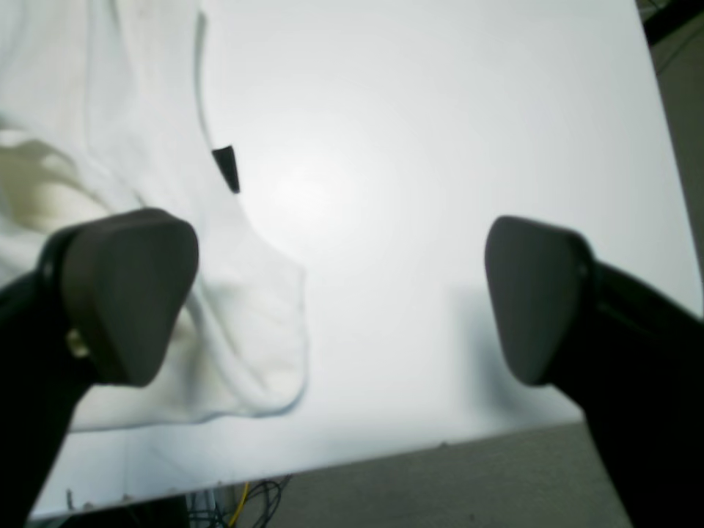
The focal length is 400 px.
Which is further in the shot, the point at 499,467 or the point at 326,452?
the point at 499,467

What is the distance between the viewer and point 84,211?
0.494ft

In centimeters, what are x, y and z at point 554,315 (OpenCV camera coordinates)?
(3.4, 0.9, 6.9)

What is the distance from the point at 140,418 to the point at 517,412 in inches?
5.94

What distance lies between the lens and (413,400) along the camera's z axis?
16.4cm

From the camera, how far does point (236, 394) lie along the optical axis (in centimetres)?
15.8

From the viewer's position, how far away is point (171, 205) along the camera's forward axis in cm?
16.0

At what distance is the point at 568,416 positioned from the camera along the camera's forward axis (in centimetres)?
16.9

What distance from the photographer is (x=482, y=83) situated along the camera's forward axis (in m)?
0.17

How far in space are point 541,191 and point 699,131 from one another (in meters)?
1.24

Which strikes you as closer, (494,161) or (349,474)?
(494,161)

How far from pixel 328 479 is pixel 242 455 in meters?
0.76

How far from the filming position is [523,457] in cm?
86.0

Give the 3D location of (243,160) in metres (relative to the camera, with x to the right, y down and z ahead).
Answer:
(-0.045, -0.043, 0.164)

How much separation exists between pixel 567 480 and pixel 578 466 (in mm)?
36

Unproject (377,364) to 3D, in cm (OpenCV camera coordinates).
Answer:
(1.0, 4.0, 16.4)

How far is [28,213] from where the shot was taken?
0.480ft

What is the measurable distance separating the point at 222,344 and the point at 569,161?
6.46 inches

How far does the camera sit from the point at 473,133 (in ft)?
0.57

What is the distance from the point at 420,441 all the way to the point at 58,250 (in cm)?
14.7

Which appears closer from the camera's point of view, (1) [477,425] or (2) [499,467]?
(1) [477,425]
